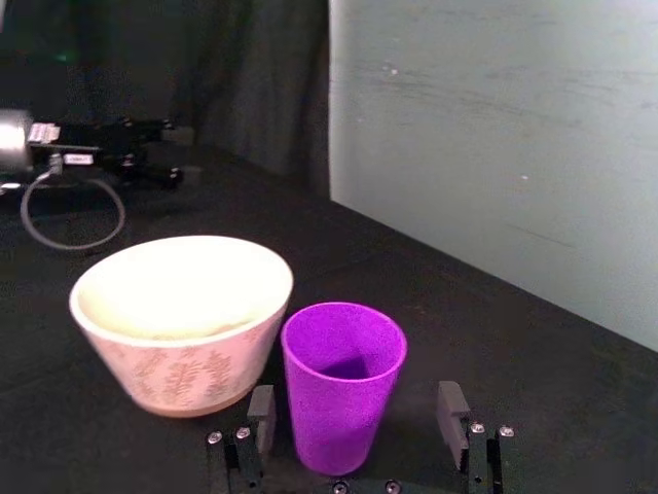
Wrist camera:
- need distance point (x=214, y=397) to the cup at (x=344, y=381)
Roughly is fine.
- 10 cm.
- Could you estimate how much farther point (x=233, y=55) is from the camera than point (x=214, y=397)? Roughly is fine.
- 62 cm.
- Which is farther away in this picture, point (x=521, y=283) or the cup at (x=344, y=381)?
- Point (x=521, y=283).
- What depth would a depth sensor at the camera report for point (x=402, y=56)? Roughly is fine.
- 80 cm.
